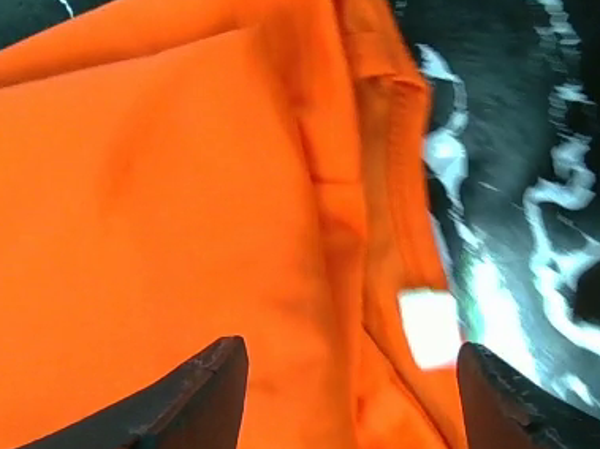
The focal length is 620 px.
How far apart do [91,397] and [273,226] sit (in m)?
0.08

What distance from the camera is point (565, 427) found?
0.09 metres

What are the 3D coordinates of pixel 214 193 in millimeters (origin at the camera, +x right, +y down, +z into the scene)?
(-25, -9, 186)

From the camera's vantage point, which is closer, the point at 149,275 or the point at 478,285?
the point at 149,275

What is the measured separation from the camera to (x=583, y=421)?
9.2cm

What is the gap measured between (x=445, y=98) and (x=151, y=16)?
0.315ft

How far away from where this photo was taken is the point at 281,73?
7.45 inches

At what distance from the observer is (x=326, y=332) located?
19.4 centimetres

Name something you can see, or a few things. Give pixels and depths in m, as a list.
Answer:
- small white label [429,328]: 0.207 m

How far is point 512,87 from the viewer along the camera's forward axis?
7.90 inches

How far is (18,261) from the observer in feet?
0.64

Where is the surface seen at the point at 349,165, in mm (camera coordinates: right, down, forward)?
(16, -18, 195)

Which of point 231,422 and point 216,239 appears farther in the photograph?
point 216,239

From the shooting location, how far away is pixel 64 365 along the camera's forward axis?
0.19 metres

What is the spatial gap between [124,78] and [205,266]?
0.190ft

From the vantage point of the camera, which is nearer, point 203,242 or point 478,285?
point 203,242

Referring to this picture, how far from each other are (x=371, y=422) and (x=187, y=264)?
0.09 m

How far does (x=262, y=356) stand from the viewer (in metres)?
0.19
